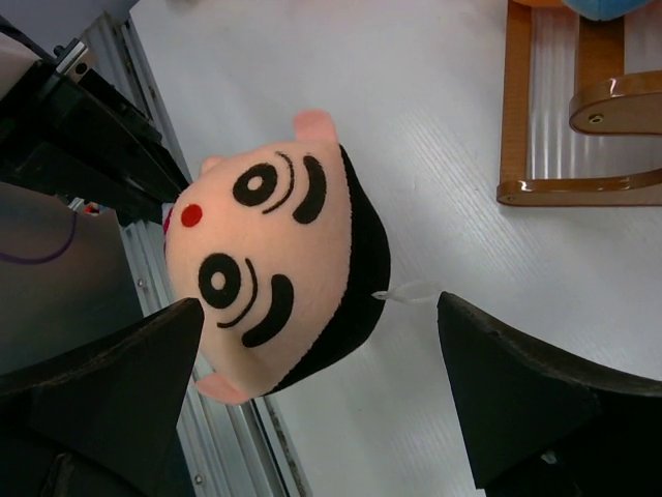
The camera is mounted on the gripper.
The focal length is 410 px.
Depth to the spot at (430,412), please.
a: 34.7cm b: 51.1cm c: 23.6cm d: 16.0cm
a: 34.7cm
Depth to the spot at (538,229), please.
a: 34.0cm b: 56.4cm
a: 34.0cm
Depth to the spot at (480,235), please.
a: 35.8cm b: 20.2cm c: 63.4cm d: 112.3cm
a: 35.8cm
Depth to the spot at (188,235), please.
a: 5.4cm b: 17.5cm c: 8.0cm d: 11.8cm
b: 17.5cm
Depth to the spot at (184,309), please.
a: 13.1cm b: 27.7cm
a: 13.1cm
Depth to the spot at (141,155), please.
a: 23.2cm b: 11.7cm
a: 23.2cm
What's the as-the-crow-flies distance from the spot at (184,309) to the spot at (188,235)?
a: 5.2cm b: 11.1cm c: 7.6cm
a: 5.2cm
